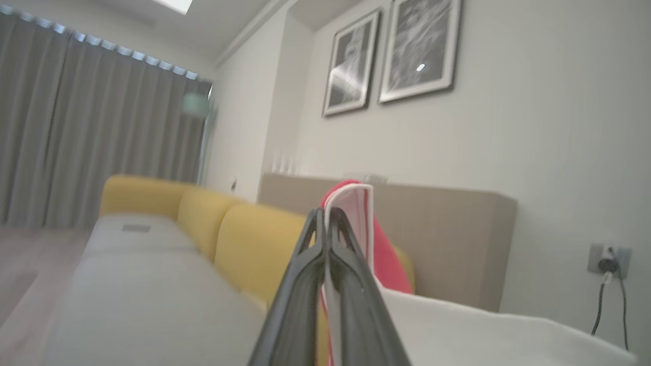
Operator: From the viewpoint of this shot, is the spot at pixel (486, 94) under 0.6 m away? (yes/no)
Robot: no
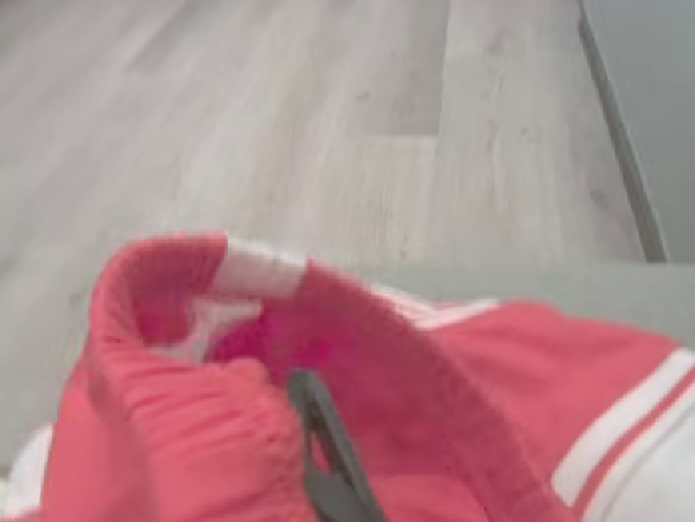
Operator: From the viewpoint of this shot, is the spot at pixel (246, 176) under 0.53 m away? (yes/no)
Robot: no
